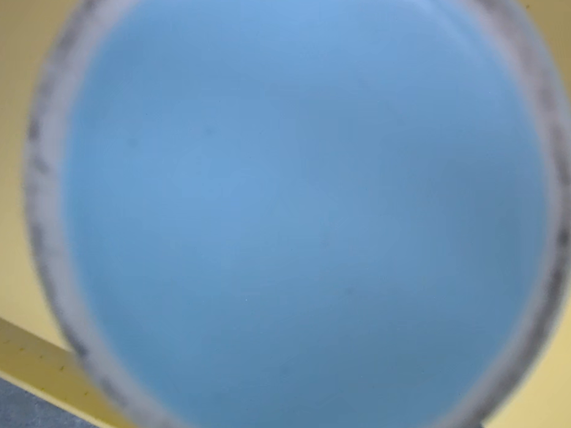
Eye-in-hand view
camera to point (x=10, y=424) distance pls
20.9 centimeters
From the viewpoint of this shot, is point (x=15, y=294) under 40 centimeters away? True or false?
true
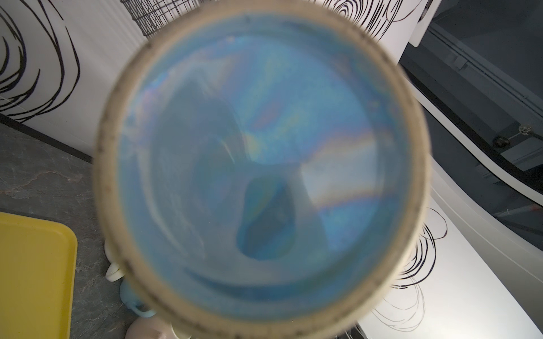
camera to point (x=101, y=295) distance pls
34.2 centimeters
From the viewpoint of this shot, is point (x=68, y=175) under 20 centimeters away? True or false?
false
